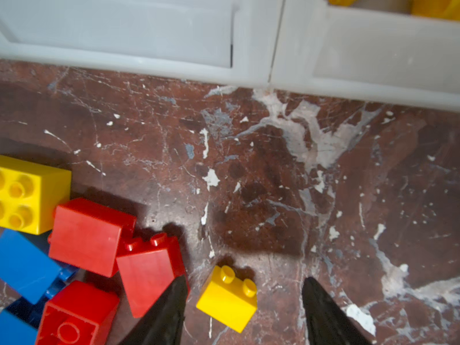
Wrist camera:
### If a wiper moved rightward across the whole photo, which would it pass later, the yellow six-stud brick located at (11, 195) or the small yellow two-stud brick located at (226, 299)?
The small yellow two-stud brick

### If x-coordinates increased from the right edge toward the left edge, would the yellow six-stud brick located at (11, 195) have a lower x-coordinate than the small yellow two-stud brick located at (226, 299)?
No

